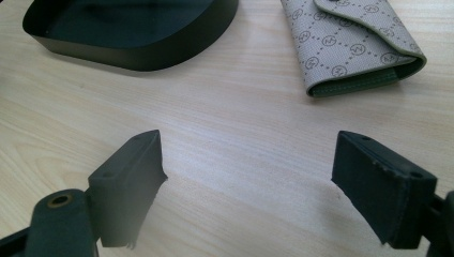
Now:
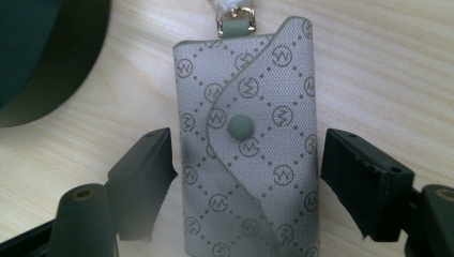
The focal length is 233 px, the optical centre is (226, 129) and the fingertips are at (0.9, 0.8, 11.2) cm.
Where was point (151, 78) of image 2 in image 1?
[264, 25]
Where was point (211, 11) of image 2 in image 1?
out of view
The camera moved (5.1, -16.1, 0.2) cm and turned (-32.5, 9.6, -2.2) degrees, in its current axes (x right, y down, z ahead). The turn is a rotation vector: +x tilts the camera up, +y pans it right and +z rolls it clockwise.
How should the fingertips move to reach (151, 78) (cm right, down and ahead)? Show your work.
Same point in image 1: (264, 25)
Lens distortion: small
Without the rotation = (264, 25) rotated by (32.5, -9.6, 2.2) degrees = (245, -215)
Shift in y = -215 - 78 = -293 px
Pixels from centre = -215 - 129 = -344 px
Depth = (focal length * move down - pixels from centre * move ahead) / shift = (233 * (-16.1) - (-344) * 0.2) / (-293) = (-3751.3 - (-68.8)) / (-293) = -3682.5 / (-293) = 12.6 cm
Right of the camera = (x - centre x) * depth / focal length = (151 - 226) * 12.6 / 233 = -4.1 cm
Down from the camera = (y - centre y) * depth / focal length = (78 - 129) * 12.6 / 233 = -2.8 cm
From the fingertips = (right, down, depth) - fingertips = (-4.1, -2.8, 12.6) - (0.9, 0.8, 11.2) = (-5.0, -3.6, 1.4) cm
Between the fingers? no
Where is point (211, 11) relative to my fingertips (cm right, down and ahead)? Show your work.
Same point in image 1: out of view, so can't triangulate
Depth by eye ~ 11.9 cm
Right of the camera = (x - centre x) * depth / focal length = (211 - 226) * 11.9 / 233 = -0.8 cm
Down from the camera = (y - centre y) * depth / focal length = (11 - 129) * 11.9 / 233 = -6.0 cm
From the fingertips = (right, down, depth) - fingertips = (-0.8, -6.0, 11.9) - (0.9, 0.8, 11.2) = (-1.7, -6.8, 0.7) cm
Between the fingers? no
